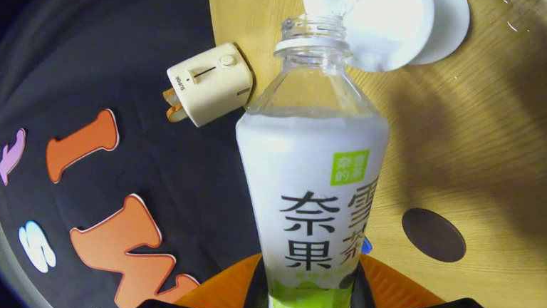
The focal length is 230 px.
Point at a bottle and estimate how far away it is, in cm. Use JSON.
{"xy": [312, 130], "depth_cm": 6.8}
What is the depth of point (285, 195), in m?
0.076
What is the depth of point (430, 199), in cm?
16.9
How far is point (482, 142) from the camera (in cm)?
10.3
